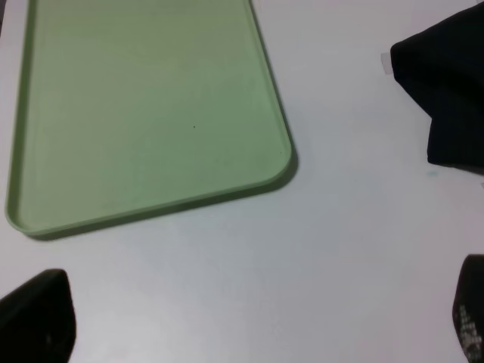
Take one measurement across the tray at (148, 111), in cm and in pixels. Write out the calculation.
True span: about 26.5 cm
Edge pixels: (17, 117), (283, 117)
Apparent span = 283 - 17 = 266 px
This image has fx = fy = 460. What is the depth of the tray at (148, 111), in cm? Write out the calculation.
Depth = focal length * true span / apparent span = 460 * 26.5 / 266 = 45.8 cm
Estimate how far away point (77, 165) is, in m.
0.43
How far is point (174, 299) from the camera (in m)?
0.36
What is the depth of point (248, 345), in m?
0.34
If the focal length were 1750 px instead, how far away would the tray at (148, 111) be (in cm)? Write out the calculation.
Depth = focal length * true span / apparent span = 1750 * 26.5 / 266 = 174.3 cm
